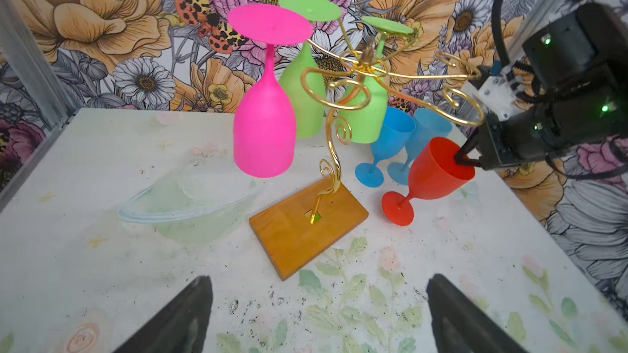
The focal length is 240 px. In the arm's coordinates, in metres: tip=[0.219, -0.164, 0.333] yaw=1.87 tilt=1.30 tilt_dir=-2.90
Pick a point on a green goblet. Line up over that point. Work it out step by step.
Green goblet: pixel (314, 8)
Where the gripper would land: below the picture
Offset right in the picture ≈ -0.011 m
Offset up in the picture ≈ 0.282 m
Picture right, in the arm's axes = (cos(yaw), sin(yaw)) = (cos(1.87), sin(1.87)) = (-0.295, 0.956)
Picture up, in the arm's axes = (-sin(yaw), cos(yaw)) = (-0.956, -0.295)
Move = offset right × picture right + offset up × picture up = -0.011 × (-0.295, 0.956) + 0.282 × (-0.956, -0.295) = (-0.266, -0.094) m
Goal = tip + move = (0.219, -0.164) + (-0.266, -0.094) = (-0.047, -0.258) m
Distance to move = √((-0.266)² + (-0.094)²) = 0.282 m
Lined up before the move (within 0.02 m)? 0.282 ≥ 0.02, so no
